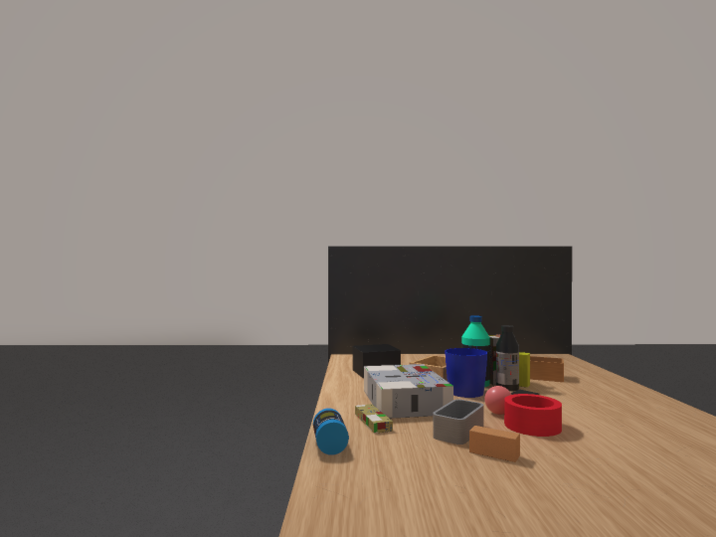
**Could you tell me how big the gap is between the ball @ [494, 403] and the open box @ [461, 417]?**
0.06 m.

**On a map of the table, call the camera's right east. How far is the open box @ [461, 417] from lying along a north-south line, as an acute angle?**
35 deg.

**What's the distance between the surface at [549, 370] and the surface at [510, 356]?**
0.17 m.

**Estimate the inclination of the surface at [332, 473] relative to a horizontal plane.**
0 deg.

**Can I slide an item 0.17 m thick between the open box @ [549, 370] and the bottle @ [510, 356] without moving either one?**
No.

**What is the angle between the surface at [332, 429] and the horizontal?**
90 deg.

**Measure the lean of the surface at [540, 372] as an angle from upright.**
0 deg.

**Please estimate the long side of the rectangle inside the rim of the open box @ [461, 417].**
0.11 m.

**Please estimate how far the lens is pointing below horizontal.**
1 deg.

